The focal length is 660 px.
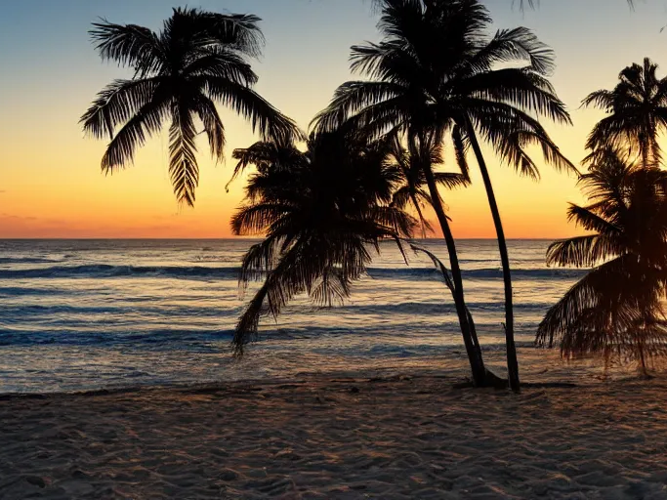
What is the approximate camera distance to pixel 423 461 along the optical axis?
772 centimetres

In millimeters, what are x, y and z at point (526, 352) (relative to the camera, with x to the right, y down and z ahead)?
(6590, 3486, 21924)

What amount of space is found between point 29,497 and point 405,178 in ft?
31.9

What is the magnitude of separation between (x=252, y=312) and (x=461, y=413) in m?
5.81

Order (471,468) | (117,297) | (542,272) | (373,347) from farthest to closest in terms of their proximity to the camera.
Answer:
(542,272), (117,297), (373,347), (471,468)

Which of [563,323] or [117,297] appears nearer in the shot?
[563,323]

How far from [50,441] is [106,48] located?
7.82 metres

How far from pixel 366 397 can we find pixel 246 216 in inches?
198

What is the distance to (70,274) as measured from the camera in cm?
5650

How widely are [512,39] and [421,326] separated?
63.0ft

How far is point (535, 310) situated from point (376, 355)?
16.2m

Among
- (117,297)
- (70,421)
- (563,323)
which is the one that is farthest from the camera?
(117,297)

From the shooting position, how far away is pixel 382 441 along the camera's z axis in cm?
880

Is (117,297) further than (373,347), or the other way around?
(117,297)

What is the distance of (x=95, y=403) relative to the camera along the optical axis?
12.1 meters

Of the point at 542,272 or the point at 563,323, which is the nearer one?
the point at 563,323

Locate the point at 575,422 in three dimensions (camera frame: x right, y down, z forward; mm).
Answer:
(3666, 2616, 9669)

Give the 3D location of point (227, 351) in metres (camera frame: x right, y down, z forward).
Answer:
(-3.73, 3.58, 23.78)

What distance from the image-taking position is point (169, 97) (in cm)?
1403

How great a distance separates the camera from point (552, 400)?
1198 cm

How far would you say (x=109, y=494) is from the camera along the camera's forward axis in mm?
6787

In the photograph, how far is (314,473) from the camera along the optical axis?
7.37 m

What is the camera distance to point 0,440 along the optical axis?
29.5ft
